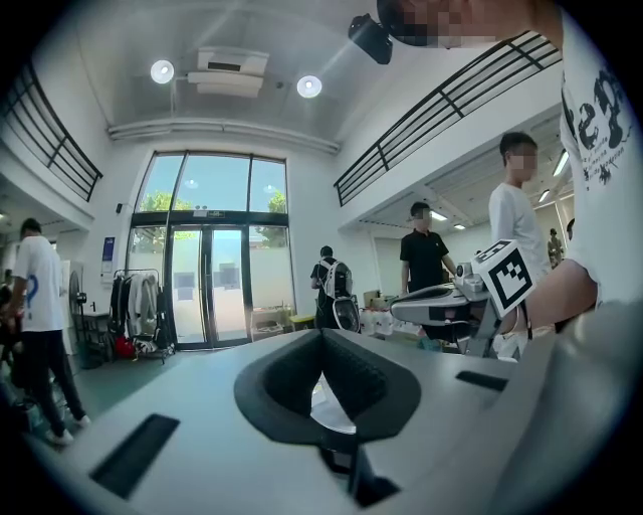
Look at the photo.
- camera range to the spot at (368, 272) (feet): 16.2
- the spot at (310, 216) compared to the spot at (310, 323), nearer: spot at (310, 323)
- nearer the camera, the spot at (351, 199) or the spot at (389, 143): spot at (389, 143)
